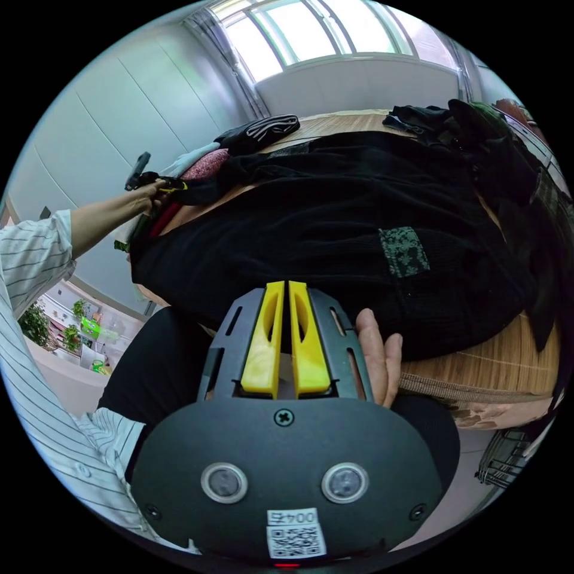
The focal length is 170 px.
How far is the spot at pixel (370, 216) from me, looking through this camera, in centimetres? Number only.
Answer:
24.7
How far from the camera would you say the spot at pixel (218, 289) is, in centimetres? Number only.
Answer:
29.3
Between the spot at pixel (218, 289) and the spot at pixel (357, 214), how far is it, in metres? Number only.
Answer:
0.280
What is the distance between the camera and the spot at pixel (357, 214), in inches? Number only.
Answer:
10.1
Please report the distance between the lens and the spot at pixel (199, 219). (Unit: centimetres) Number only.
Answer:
48.3
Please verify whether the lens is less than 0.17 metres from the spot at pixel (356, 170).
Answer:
no
